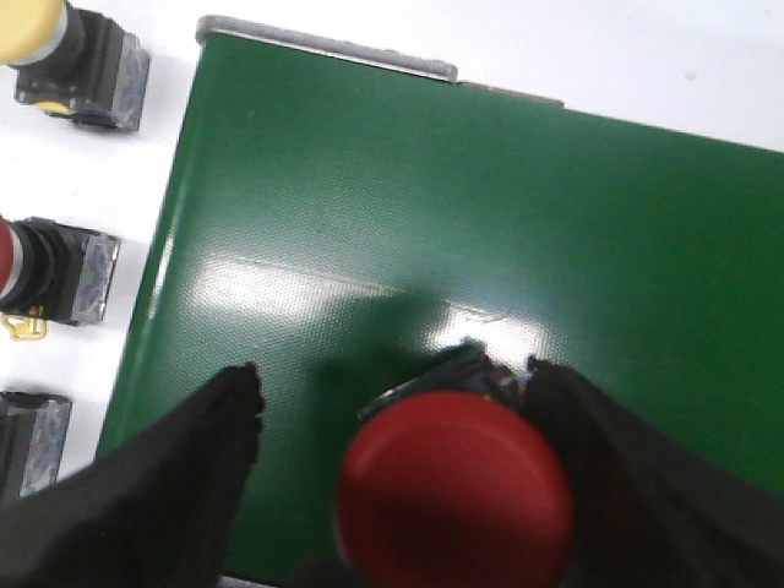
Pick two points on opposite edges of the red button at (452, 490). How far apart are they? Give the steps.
Real size ≈ 3.7 cm
Endpoints: (338, 490), (569, 490)
Apparent size = 569 − 338 = 231 px
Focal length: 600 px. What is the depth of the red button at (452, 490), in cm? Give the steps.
Depth = focal length × real size / apparent size = 600 × 3.7 / 231 = 9.6 cm
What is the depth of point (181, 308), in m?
0.173
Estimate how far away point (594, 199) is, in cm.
17.4
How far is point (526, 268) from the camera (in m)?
0.173
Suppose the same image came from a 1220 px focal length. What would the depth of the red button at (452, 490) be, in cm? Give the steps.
Depth = focal length × real size / apparent size = 1220 × 3.7 / 231 = 19.5 cm
